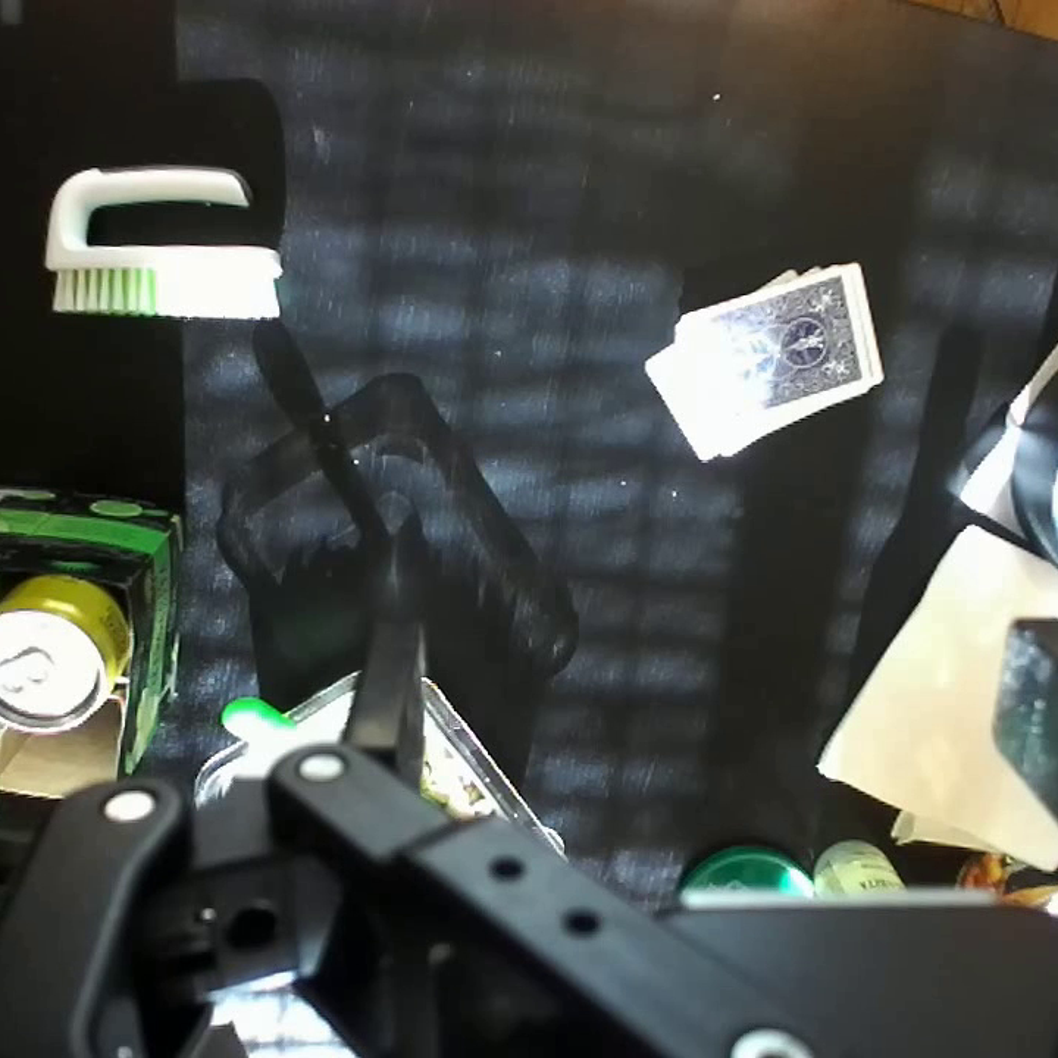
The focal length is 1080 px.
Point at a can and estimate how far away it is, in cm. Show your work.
Position in the image: (47, 648)
Edge pixels: (3, 719), (96, 585)
Span in the image = √((96 − 3)² + (719 − 585)²) = 163 px
Physical span ≈ 6.6 cm
Depth = focal length × physical span ÷ span in the image = 1080 × 6.6 ÷ 163 = 43.7 cm
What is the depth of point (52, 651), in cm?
43.0
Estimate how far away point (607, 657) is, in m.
0.624
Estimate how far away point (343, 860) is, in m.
0.104
